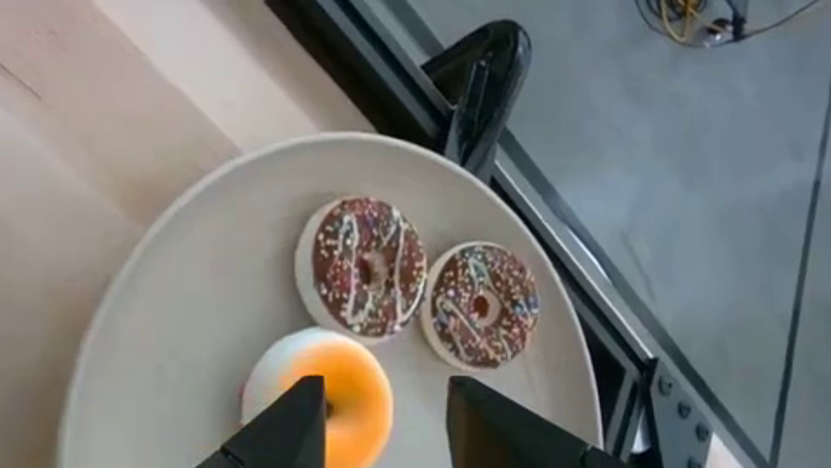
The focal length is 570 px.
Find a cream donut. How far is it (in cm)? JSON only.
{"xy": [360, 263], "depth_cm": 18.3}
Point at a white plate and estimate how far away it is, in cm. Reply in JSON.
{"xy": [202, 303], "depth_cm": 16.5}
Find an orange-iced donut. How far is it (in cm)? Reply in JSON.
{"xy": [310, 354], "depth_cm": 16.7}
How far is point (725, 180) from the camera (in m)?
2.420
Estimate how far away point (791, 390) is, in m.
2.497
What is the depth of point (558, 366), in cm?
22.8
